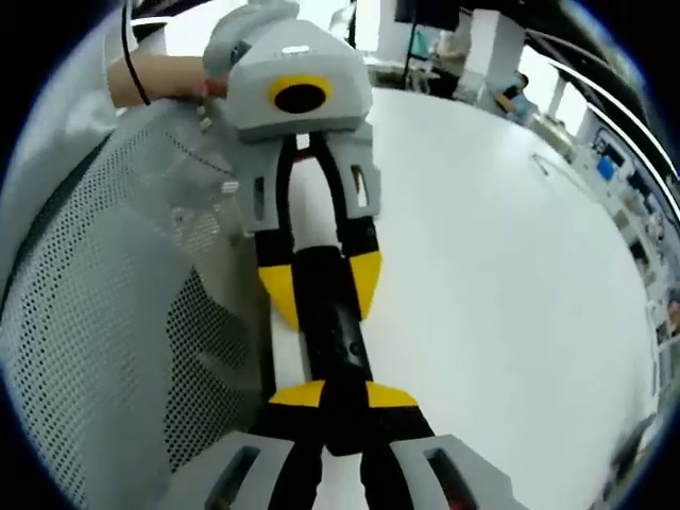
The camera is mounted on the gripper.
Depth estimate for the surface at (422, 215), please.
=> Roughly 22.2 cm
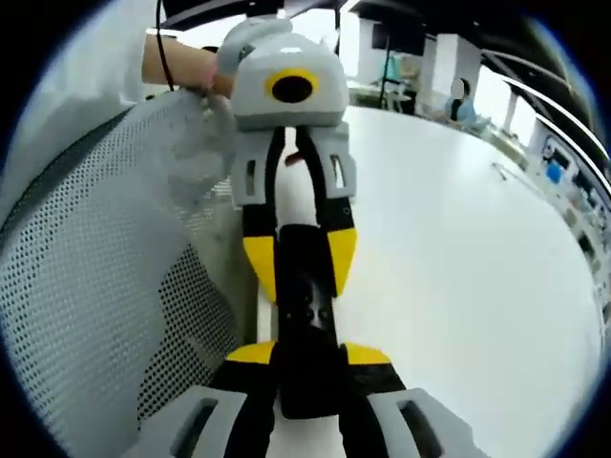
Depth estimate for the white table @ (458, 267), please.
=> Roughly 16.7 cm
